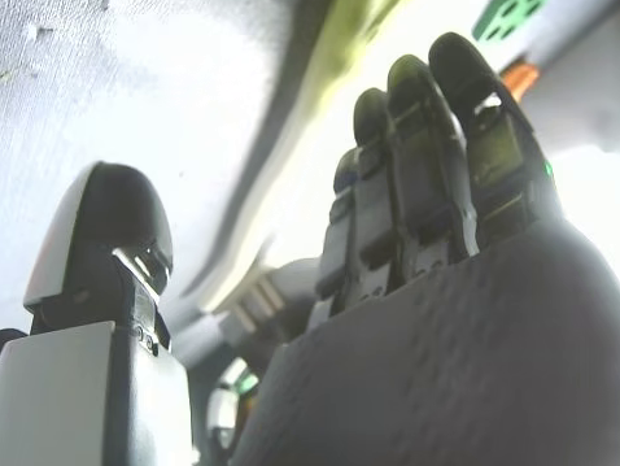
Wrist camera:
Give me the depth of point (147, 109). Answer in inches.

Roughly 6.2 inches

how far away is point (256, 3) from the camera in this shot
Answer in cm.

Roughly 13.7 centimeters

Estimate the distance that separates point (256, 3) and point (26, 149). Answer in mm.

Roughly 89 millimeters

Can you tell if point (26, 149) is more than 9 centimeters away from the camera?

Yep

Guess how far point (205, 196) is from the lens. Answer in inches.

Roughly 9.7 inches

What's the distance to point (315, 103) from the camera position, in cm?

Roughly 18.5 centimeters

